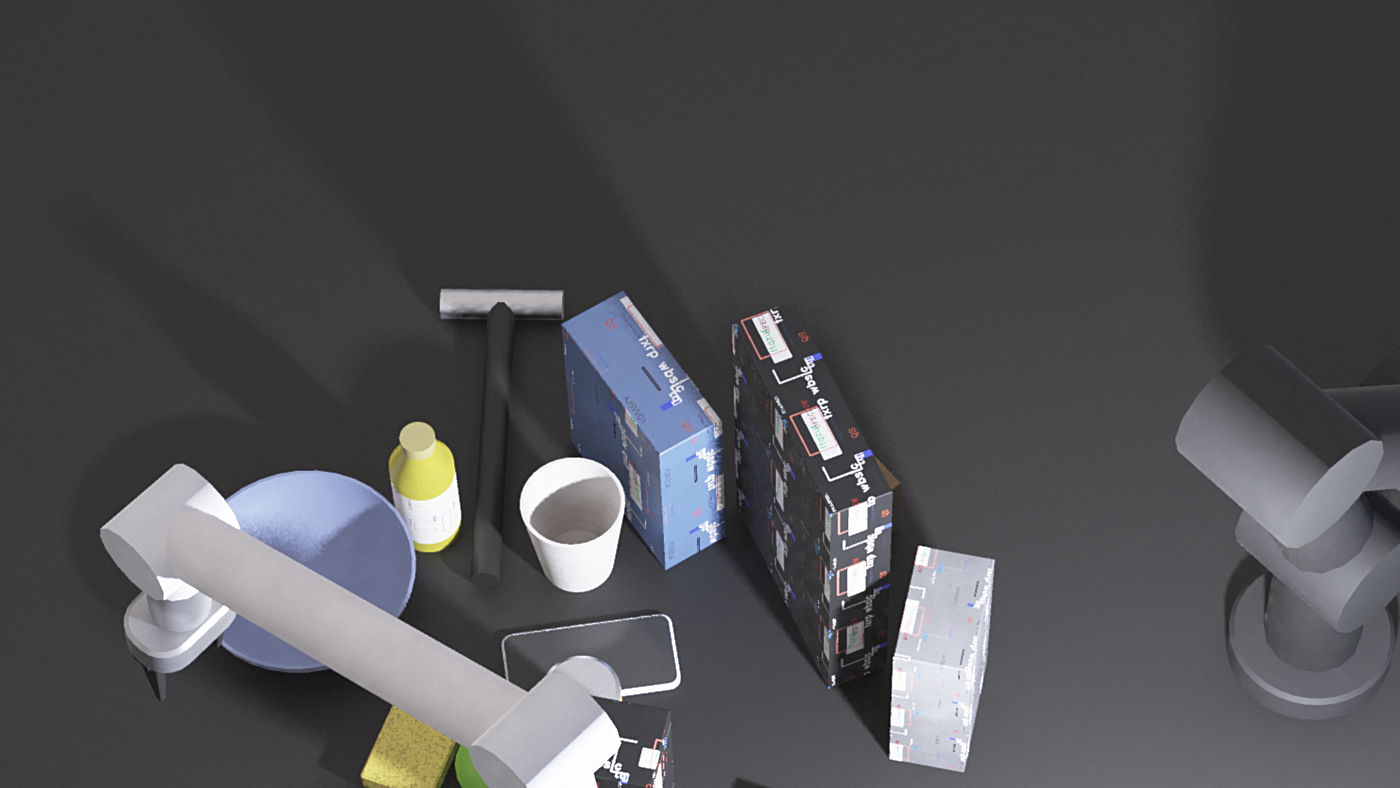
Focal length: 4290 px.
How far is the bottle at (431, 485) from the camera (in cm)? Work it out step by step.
Real size: about 5.6 cm
Endpoints: (392, 491), (456, 482)
Size in the image = sqrt((456 - 392)^2 + (491 - 482)^2) = 65 px
Distance from the camera = focal length * real size / size in the image = 4290 * 5.6 / 65 = 369.6 cm
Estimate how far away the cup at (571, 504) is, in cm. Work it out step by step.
Real size: about 11.3 cm
Endpoints: (556, 585), (581, 458)
Size in the image = sqrt((581 - 556)^2 + (585 - 458)^2) = 129 px
Distance from the camera = focal length * real size / size in the image = 4290 * 11.3 / 129 = 375.8 cm
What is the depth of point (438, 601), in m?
3.730
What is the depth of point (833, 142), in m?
3.979
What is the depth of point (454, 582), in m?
3.739
